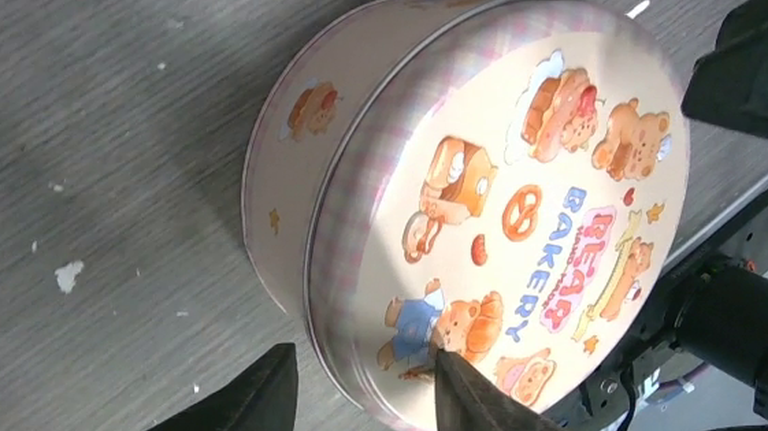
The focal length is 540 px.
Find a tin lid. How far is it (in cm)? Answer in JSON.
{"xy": [500, 205], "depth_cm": 13.9}
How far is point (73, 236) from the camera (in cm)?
15.6
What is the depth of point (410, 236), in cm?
12.8
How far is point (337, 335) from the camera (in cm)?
13.4
